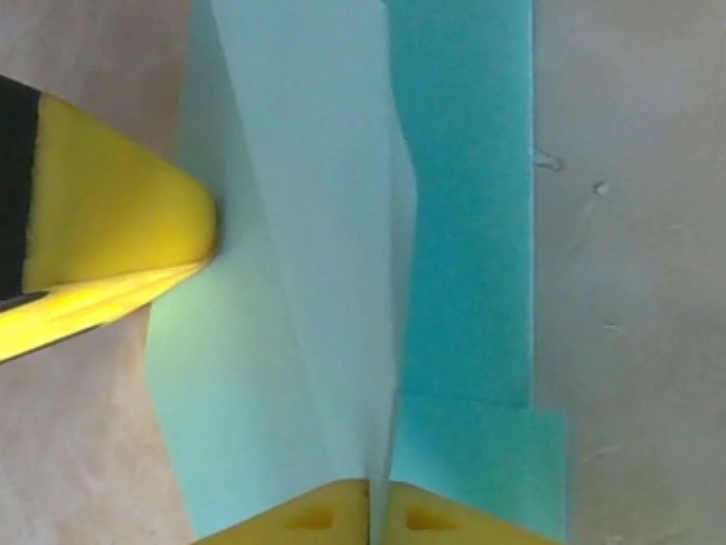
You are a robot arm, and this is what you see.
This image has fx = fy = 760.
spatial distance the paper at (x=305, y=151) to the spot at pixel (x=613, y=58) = 5.8 cm
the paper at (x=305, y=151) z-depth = 13.4 cm
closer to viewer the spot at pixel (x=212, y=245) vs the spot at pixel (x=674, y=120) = the spot at pixel (x=674, y=120)
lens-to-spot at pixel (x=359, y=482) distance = 9.0 cm
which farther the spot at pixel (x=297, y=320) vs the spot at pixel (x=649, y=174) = the spot at pixel (x=297, y=320)
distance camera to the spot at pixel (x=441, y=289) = 11.1 cm
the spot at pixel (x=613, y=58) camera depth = 9.5 cm
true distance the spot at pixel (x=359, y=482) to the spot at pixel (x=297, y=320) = 4.7 cm
